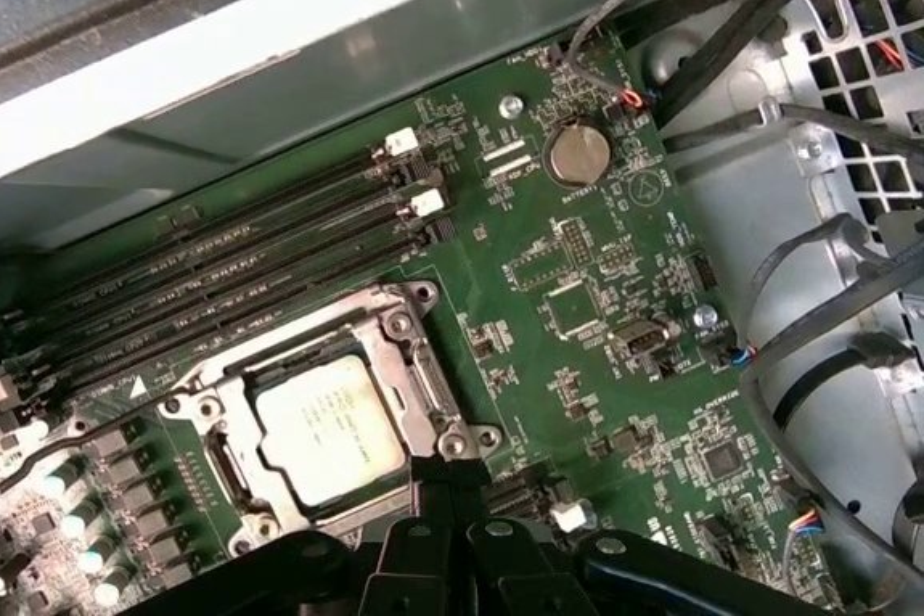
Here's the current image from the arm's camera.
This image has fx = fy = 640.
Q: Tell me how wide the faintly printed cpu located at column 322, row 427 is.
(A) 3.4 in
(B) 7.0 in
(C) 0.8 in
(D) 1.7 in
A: (D)
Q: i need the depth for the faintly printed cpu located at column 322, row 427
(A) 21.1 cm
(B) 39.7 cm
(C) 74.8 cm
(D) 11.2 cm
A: (A)
